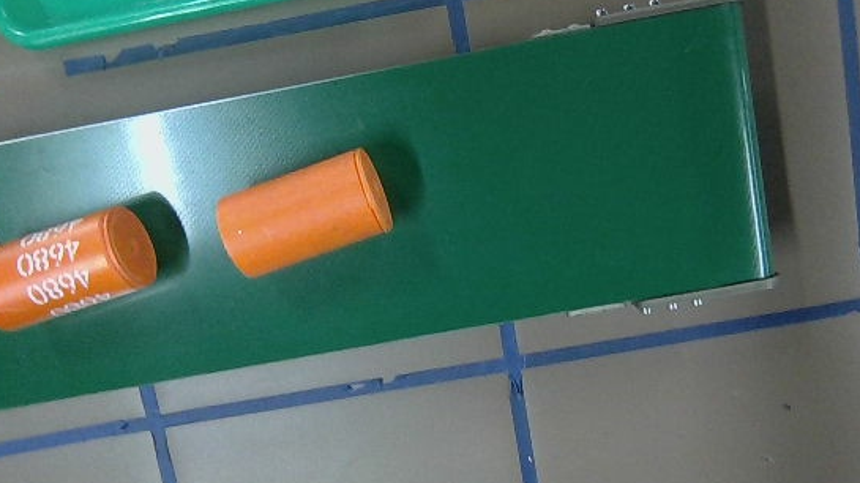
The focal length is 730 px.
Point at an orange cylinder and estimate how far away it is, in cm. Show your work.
Pixel: (324, 207)
Endpoints: (222, 242), (380, 187)
Size in the image = sqrt((380 - 222)^2 + (242 - 187)^2) = 167 px
Actual size: about 8.7 cm
Depth = focal length * actual size / size in the image = 730 * 8.7 / 167 = 38.0 cm
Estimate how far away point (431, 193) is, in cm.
40.1
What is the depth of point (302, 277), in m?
0.410
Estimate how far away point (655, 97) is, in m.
0.390
